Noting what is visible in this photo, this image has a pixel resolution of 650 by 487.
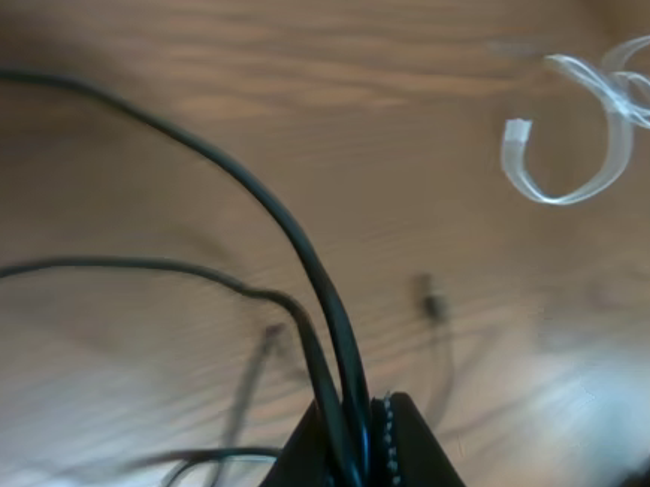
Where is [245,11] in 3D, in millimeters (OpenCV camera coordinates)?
(-47, -140, 297)

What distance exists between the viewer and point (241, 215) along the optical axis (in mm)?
277

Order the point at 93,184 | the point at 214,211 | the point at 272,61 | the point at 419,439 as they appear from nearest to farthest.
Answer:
the point at 419,439, the point at 93,184, the point at 214,211, the point at 272,61

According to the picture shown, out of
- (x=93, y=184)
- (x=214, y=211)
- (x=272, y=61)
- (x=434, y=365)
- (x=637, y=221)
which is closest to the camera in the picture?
(x=93, y=184)

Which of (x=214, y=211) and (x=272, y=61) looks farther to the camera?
(x=272, y=61)

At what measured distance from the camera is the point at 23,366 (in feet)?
0.716

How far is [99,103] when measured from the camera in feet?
0.817

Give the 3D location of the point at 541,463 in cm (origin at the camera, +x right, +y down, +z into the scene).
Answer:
(17.4, 17.7, 37.3)

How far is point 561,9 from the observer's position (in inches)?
18.98

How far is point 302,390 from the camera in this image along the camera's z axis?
0.280 metres

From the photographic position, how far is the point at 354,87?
33.1cm

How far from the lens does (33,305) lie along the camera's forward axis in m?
0.223

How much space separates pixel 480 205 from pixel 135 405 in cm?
27.8

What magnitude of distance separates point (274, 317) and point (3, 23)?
0.190 meters

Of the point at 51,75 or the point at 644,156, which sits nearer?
the point at 51,75

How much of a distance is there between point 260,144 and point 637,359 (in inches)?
17.04

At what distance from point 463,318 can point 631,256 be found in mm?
261

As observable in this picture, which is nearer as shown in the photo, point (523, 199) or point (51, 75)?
point (51, 75)

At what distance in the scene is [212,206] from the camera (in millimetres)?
270

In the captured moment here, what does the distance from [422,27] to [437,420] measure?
0.293m

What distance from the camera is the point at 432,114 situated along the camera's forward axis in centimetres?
36.4

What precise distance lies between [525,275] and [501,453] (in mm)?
142

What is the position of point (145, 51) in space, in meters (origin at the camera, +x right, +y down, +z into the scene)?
(-0.094, -0.101, 0.264)
